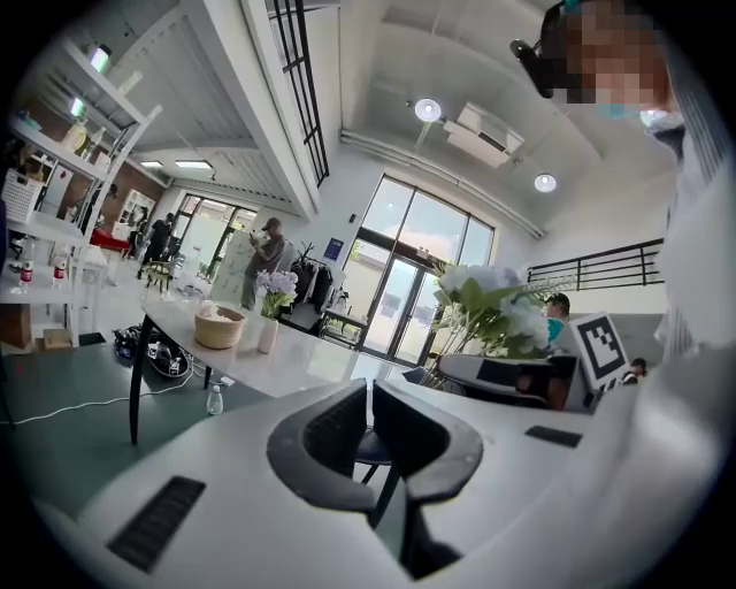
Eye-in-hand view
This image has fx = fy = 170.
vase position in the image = 267,335
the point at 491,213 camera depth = 410 cm.
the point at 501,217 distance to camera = 412 cm.
